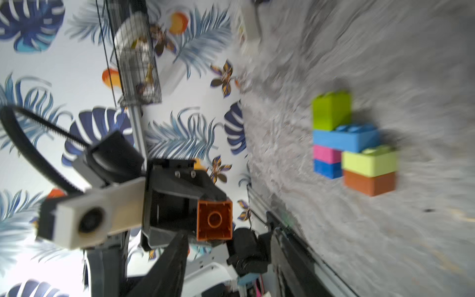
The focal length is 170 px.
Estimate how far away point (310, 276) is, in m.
0.063
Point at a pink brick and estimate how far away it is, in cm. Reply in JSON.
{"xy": [327, 155], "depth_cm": 21.8}
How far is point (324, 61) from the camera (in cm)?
23.9
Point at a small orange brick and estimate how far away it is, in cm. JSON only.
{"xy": [380, 185], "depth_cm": 16.7}
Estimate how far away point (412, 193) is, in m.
0.159
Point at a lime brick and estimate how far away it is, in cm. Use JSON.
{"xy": [332, 104], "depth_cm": 20.1}
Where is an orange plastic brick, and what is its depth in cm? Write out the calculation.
Pixel: (215, 212)
Edge pixels: (197, 220), (232, 220)
Size in the image = 232 − 197 = 35 px
Real size ≈ 3.0 cm
Distance from the camera = focal length × real size ÷ size in the image = 170 × 3.0 ÷ 35 = 14.6 cm
